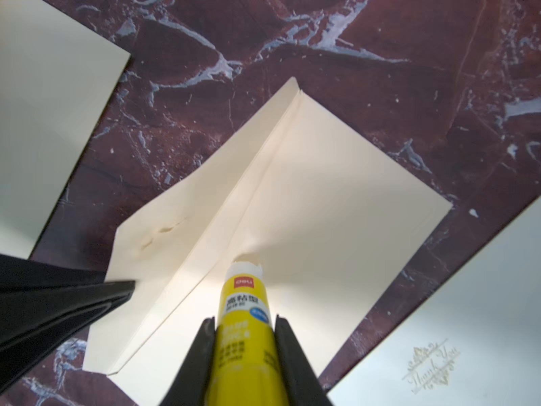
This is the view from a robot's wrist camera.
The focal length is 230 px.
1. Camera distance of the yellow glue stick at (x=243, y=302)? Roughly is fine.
10 cm
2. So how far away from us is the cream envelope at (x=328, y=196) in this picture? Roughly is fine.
15 cm
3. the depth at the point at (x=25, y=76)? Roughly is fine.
14 cm
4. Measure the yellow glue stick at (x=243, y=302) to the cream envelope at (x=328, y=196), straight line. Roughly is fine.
8 cm
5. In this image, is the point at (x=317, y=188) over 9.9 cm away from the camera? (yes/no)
yes
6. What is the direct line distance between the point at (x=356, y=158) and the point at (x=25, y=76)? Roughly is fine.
24 cm
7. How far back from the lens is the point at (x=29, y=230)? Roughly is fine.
14 cm
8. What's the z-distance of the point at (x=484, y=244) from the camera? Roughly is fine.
15 cm
